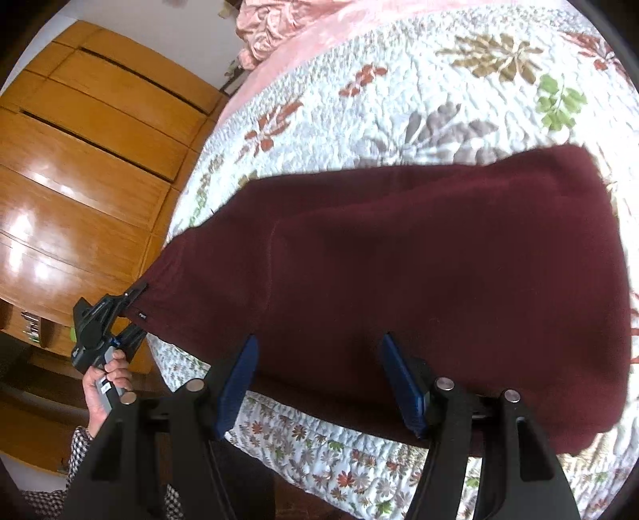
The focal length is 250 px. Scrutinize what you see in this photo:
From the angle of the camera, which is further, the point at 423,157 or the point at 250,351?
the point at 423,157

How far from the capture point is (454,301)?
12.3 cm

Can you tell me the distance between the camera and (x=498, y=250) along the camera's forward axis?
4.26 inches

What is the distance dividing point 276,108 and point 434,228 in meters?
0.446

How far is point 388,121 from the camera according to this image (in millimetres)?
211

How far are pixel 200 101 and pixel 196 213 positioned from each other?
207.0 cm

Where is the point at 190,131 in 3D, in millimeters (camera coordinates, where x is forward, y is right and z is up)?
(1649, -1120, 1226)

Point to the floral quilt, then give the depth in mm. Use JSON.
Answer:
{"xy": [439, 100], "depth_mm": 178}

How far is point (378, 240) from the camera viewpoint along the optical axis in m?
0.162

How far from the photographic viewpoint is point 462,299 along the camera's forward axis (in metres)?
0.120

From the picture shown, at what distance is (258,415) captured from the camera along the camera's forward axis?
20.0cm

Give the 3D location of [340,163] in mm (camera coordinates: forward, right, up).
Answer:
(235, 22, 112)

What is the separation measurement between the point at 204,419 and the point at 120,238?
1.823m

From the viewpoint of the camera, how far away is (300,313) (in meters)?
0.192

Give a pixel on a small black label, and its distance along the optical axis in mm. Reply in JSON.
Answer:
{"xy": [142, 317], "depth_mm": 306}

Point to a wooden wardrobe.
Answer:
[80, 167]

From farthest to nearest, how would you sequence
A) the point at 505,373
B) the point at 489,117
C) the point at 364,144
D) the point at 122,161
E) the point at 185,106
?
the point at 185,106, the point at 122,161, the point at 364,144, the point at 489,117, the point at 505,373

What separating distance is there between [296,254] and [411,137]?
0.499 ft

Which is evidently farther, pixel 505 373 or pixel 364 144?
pixel 364 144

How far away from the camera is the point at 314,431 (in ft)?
0.528
